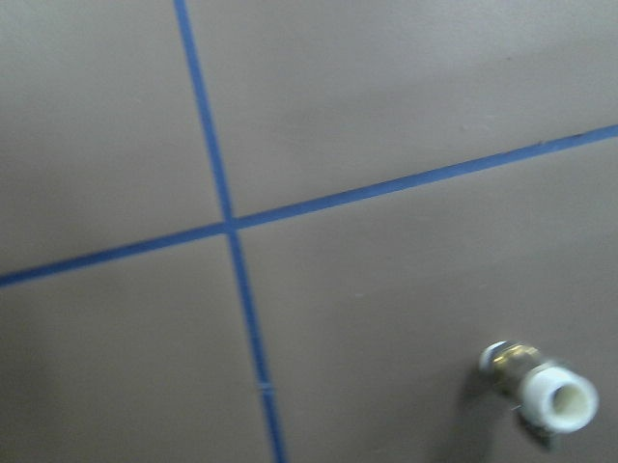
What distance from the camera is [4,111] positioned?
361 millimetres

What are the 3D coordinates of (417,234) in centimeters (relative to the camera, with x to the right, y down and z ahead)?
(8.7, 0.1, 36.2)

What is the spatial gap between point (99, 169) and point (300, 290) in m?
0.189

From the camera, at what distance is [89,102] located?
14.27 inches

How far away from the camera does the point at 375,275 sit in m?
0.360

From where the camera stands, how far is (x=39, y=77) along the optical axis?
1.191 ft

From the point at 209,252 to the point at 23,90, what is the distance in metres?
0.200

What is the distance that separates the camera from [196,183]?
0.361 metres

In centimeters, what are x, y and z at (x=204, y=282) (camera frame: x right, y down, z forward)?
(-8.4, 3.8, 35.8)

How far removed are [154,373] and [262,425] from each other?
9.4 cm

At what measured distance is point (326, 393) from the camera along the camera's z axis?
0.355 m

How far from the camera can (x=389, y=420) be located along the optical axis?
1.162 feet

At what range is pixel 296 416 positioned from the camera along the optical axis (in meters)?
0.353

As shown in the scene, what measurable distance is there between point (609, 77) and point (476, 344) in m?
0.246

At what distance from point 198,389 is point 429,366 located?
183mm

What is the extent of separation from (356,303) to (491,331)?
0.358 ft

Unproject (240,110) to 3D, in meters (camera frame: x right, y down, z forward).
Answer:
(-0.055, -0.100, 0.364)

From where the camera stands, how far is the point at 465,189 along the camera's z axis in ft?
1.192
